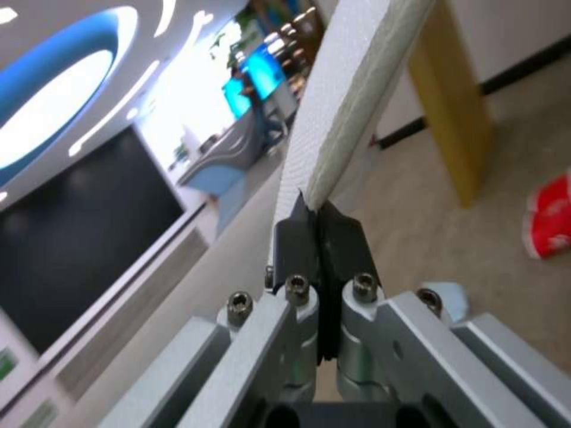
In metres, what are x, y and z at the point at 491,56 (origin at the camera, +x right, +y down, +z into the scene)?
(0.821, -0.475, 1.117)

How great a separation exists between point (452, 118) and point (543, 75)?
25.31 inches

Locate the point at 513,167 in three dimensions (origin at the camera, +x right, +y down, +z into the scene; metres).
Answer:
(0.658, -0.102, 0.807)

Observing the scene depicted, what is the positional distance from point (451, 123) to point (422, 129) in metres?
0.75

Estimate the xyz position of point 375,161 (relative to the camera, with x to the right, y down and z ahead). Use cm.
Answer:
(51.4, -23.0, 162.1)

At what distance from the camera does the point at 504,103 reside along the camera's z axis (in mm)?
1090

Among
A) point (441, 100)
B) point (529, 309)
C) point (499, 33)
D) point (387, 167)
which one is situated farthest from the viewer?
point (387, 167)

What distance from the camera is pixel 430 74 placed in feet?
2.33

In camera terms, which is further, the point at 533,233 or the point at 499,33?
the point at 499,33

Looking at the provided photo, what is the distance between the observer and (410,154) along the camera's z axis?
135.2 centimetres

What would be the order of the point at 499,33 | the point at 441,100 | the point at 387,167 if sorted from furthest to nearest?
the point at 387,167, the point at 499,33, the point at 441,100

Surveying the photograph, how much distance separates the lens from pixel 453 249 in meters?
0.75

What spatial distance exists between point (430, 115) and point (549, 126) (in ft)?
1.32

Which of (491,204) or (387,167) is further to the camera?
(387,167)

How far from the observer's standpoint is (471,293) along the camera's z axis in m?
0.62

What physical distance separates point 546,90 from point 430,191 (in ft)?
1.51

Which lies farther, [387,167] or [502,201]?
[387,167]

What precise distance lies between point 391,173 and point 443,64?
0.64 m

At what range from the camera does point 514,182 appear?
0.76m

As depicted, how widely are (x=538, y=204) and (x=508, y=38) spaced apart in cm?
69.5

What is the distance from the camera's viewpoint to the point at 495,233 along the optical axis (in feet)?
2.27

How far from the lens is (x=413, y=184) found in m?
1.13

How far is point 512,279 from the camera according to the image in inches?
22.87
